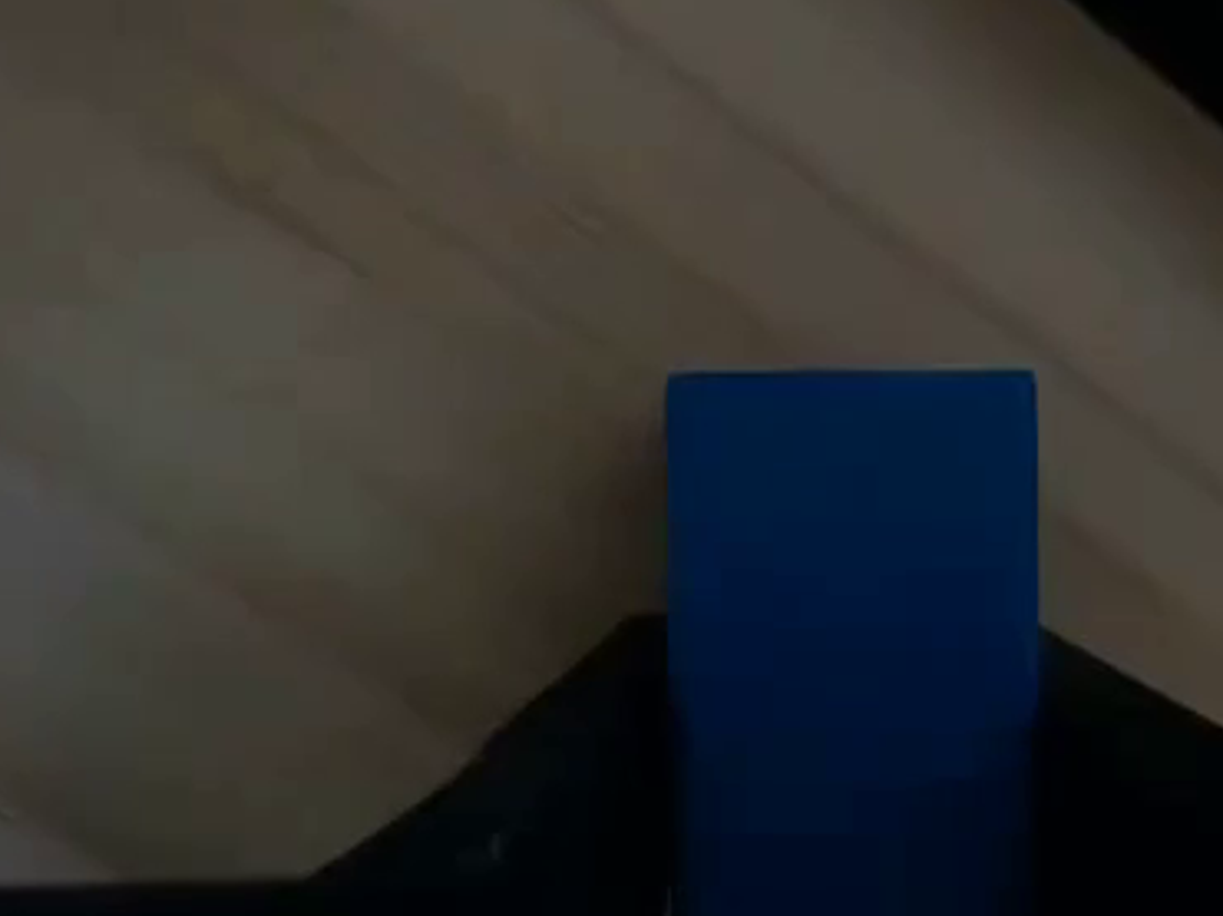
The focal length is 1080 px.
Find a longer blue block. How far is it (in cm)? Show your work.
Location: (847, 474)
Opposite edges: (679, 722), (1029, 722)
Size in pixels = 1029 − 679 = 350 px
Actual size ≈ 2.7 cm
Depth = focal length × actual size ÷ size in pixels = 1080 × 2.7 ÷ 350 = 8.3 cm
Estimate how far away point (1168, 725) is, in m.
0.082
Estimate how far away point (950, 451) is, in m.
0.084
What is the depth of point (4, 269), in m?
0.100
